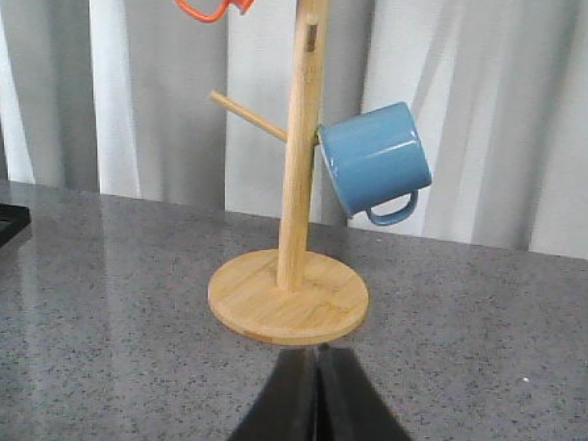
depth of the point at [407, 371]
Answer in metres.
0.459 m.
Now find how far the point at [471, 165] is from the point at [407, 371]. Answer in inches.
9.7 in.
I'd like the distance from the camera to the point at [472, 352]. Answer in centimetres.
48.6 cm.
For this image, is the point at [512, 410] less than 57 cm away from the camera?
Yep.
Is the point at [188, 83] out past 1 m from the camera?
Nope.
